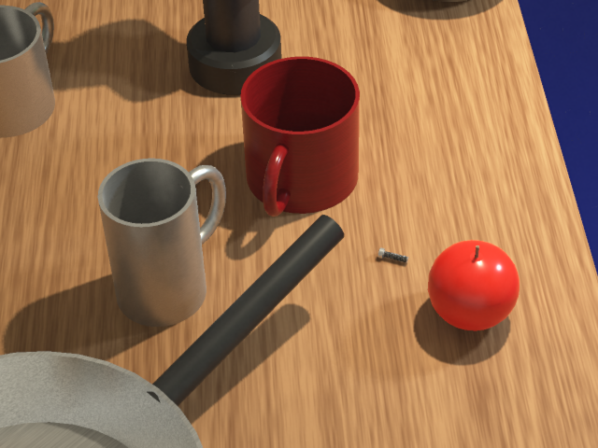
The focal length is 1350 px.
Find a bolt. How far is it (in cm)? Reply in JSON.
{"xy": [391, 256], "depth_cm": 98.3}
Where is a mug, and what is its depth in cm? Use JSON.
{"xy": [163, 249], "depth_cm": 89.4}
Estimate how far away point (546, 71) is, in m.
2.058
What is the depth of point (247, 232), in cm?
101.0
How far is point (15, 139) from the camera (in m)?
1.088
